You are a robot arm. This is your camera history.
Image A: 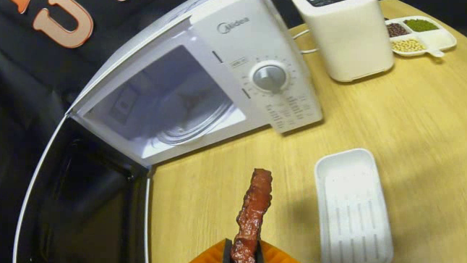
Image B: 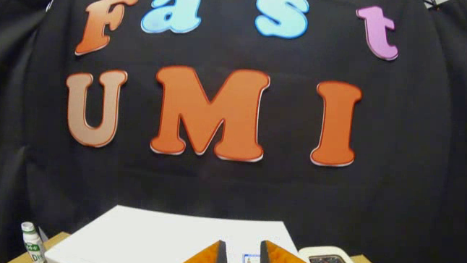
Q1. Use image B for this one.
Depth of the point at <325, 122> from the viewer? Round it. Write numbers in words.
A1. Sixty-six centimetres.

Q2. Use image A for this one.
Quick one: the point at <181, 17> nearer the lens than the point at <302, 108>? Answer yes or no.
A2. Yes.

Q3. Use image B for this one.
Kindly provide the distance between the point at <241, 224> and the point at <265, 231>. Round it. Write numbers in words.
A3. Five centimetres.

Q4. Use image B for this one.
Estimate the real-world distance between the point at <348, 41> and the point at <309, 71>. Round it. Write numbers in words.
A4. Twenty-one centimetres.

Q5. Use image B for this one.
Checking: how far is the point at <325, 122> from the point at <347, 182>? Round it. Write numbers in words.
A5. Twenty-two centimetres.

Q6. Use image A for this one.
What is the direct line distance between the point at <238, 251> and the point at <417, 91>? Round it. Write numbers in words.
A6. Thirty-seven centimetres.

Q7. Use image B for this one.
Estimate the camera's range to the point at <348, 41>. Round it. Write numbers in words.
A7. Sixty-eight centimetres.

